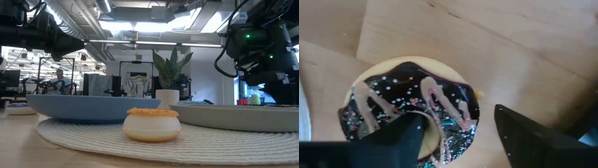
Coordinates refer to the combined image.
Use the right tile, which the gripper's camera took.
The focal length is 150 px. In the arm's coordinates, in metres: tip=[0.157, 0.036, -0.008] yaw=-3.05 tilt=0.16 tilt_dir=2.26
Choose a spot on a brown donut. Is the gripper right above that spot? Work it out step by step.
Brown donut: pixel (408, 109)
Where the gripper would land: (463, 109)
Offset right in the image ≈ -0.034 m
Offset up in the image ≈ 0.018 m
Image right, in the arm's axes = (cos(yaw), sin(yaw)) = (cos(-3.05), sin(-3.05)) = (-0.996, -0.091)
Image up, in the arm's axes = (-sin(yaw), cos(yaw)) = (0.091, -0.996)
Move = offset right × image right + offset up × image up = -0.034 × (-0.996, -0.091) + 0.018 × (0.091, -0.996) = (0.036, -0.015) m
New position = tip + move = (0.157, 0.036) + (0.036, -0.015) = (0.193, 0.021) m
Distance to move = √(0.036² + (-0.015)²) = 0.039 m
Lined up (within 0.02 m)? 0.039 ≥ 0.02, so no
